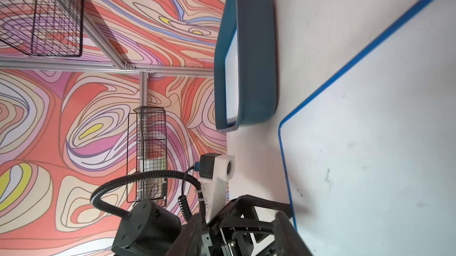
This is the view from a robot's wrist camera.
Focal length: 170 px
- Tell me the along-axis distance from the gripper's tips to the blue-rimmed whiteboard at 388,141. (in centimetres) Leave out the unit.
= 4.7
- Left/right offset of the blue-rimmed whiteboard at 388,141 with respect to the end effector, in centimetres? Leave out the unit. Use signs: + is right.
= 10.8
